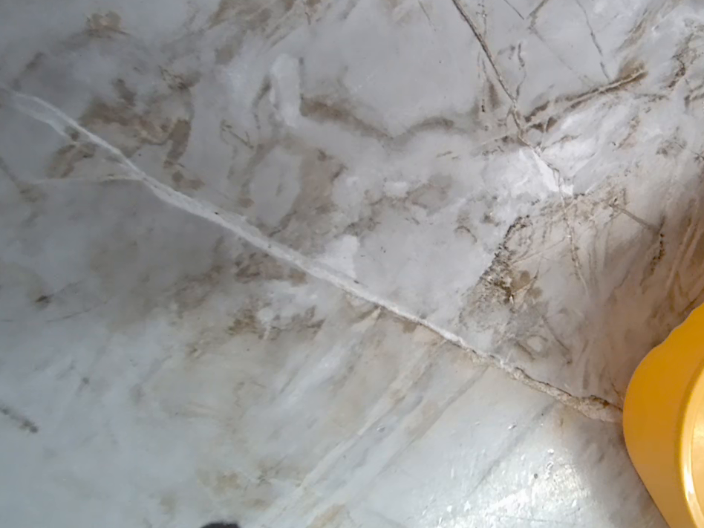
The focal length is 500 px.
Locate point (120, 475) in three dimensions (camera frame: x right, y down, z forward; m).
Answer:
(-0.086, 0.078, 0.230)

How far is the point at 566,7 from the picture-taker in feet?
0.790

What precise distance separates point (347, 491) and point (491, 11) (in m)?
0.223

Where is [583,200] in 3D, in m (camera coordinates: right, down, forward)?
(0.119, -0.031, 0.237)

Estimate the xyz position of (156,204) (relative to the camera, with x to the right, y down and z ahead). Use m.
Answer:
(-0.075, -0.023, 0.234)

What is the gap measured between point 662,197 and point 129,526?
28.2 centimetres

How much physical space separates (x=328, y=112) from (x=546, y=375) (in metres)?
0.156

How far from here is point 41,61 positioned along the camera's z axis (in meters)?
0.235

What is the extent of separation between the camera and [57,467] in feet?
0.754

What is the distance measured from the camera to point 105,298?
23.2 cm

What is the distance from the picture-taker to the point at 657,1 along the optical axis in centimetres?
24.2

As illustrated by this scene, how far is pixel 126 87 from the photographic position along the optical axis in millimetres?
235

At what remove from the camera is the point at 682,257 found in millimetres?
237

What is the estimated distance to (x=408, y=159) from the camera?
237 mm

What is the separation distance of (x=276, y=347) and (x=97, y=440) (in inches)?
2.83

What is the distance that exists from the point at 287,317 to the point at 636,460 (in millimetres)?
174

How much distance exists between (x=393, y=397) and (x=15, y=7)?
0.209m

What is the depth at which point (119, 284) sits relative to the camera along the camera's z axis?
233 mm
